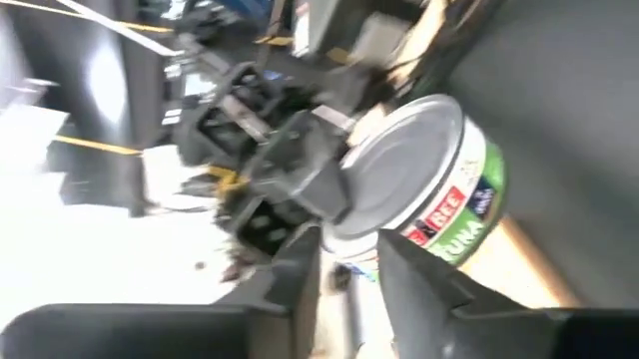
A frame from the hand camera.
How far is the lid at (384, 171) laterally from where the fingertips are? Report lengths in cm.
2.5 right

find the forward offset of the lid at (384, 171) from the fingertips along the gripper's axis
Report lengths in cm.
7.8

